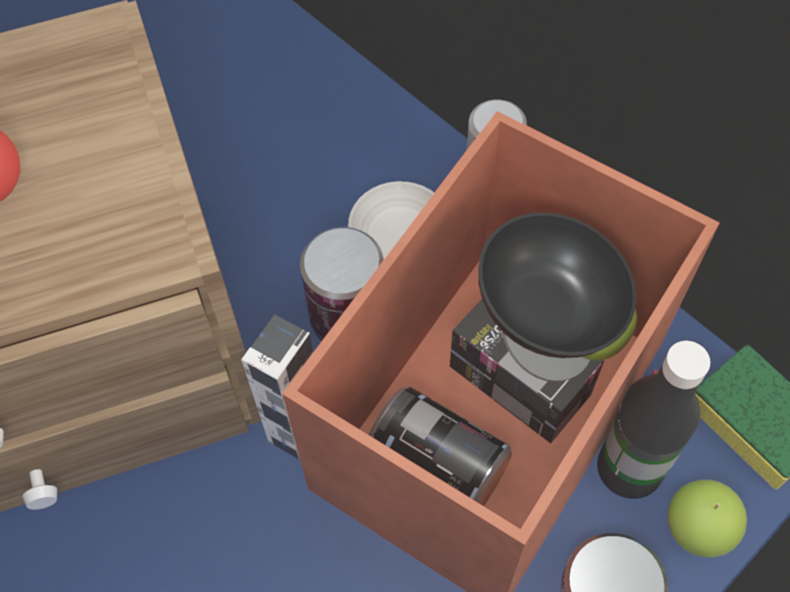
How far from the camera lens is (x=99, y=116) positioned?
81.7 cm

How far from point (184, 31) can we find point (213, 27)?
0.032 m

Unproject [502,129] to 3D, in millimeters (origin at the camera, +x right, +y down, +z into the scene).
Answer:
(89, -137, 894)

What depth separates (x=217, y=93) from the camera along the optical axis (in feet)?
3.872

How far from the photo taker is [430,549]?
2.902 ft

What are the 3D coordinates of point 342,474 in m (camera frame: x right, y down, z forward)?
(-0.042, 0.141, 0.857)

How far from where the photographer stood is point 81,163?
0.797 m

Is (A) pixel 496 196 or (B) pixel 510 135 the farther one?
(A) pixel 496 196

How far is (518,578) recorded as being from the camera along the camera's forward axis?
0.887 metres

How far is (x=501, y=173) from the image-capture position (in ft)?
3.104

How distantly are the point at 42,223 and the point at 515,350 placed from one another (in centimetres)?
39.1

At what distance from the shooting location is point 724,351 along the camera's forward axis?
40.47 inches

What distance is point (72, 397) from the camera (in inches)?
32.03

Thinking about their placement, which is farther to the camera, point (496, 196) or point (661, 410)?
point (496, 196)

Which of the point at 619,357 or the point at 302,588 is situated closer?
the point at 302,588

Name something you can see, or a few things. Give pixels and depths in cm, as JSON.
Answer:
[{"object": "bottle", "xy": [653, 424], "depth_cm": 82.8}, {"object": "can", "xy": [442, 443], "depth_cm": 90.7}]

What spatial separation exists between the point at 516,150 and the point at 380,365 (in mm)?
219

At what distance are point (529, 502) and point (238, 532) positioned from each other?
0.258m
